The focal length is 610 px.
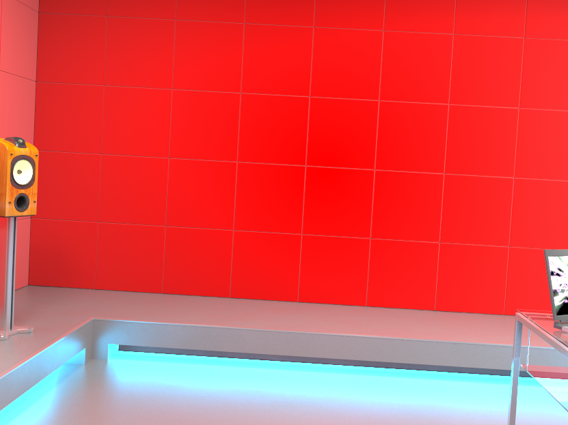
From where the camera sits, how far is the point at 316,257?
442cm

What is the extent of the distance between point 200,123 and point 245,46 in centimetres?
64

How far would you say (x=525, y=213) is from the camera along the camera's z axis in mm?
4298

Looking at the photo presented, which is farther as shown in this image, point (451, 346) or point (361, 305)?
point (361, 305)

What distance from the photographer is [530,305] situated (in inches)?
171

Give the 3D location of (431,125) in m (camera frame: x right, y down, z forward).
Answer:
(1.06, -0.62, 4.30)

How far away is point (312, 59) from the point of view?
4.33m

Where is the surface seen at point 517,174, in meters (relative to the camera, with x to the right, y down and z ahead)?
(1.68, -0.27, 4.28)

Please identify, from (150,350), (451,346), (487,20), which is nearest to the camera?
(451,346)

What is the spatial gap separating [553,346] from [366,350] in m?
1.65

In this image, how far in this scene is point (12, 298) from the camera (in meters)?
3.32

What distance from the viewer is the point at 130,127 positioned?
4442mm

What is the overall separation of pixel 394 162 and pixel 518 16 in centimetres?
135

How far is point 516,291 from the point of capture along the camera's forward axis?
434cm

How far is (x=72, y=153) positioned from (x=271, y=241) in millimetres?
1589

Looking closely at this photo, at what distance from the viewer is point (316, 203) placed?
173 inches

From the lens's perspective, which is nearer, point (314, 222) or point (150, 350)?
point (150, 350)

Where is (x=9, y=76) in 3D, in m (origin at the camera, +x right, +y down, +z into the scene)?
(-1.83, -0.91, 4.10)

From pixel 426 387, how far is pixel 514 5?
2703mm

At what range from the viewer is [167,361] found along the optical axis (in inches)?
149

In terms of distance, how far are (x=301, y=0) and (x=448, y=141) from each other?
57.6 inches

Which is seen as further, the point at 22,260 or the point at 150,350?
the point at 22,260

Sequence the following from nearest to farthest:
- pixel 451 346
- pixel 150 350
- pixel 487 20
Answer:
pixel 451 346 → pixel 150 350 → pixel 487 20
